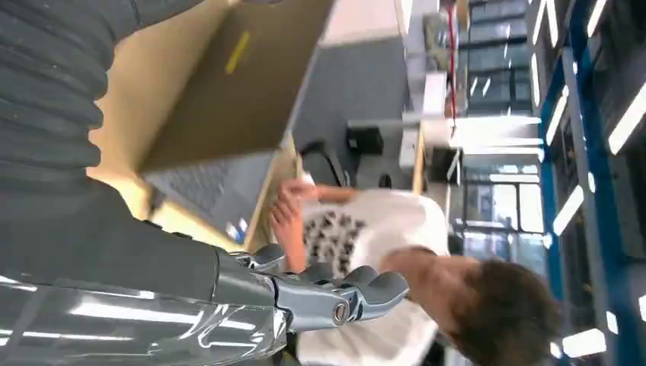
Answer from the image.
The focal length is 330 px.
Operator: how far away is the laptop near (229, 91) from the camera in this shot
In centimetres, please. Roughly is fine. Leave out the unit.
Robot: 39
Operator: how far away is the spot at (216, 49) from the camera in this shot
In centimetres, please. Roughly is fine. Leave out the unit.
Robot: 50
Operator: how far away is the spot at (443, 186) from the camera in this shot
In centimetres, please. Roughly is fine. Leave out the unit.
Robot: 297
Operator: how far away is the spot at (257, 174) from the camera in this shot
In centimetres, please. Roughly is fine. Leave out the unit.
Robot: 68
